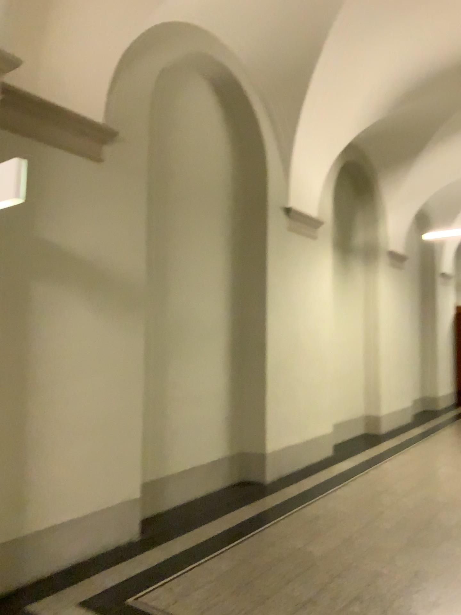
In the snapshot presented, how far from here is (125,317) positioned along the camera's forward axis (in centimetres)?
394

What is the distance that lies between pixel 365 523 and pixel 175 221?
3094 mm

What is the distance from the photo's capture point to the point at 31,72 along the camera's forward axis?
3309mm

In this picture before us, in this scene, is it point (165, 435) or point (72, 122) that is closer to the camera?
point (72, 122)

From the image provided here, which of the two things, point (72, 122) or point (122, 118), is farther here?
point (122, 118)

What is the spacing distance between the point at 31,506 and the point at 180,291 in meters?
2.27

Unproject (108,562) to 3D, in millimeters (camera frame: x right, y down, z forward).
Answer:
(-832, 1727, 3490)

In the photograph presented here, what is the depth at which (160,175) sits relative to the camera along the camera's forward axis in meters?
4.73

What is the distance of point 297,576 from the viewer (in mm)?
3314

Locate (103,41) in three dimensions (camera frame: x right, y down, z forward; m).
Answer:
(-0.93, -1.92, 3.76)

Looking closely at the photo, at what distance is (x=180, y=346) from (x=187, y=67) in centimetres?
265

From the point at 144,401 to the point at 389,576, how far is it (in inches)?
89.5

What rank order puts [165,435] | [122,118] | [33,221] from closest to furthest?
[33,221], [122,118], [165,435]

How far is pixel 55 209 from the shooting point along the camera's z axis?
3.45m

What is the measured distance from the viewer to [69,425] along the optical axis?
349 cm

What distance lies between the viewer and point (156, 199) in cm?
469

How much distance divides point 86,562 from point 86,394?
112 cm

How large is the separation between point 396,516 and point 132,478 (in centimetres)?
228

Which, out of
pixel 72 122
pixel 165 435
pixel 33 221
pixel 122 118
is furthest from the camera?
pixel 165 435

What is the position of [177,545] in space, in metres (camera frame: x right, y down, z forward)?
(-0.39, 1.74, 3.76)

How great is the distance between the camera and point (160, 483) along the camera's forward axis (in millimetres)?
4578

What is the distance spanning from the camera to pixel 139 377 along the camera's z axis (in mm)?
4059
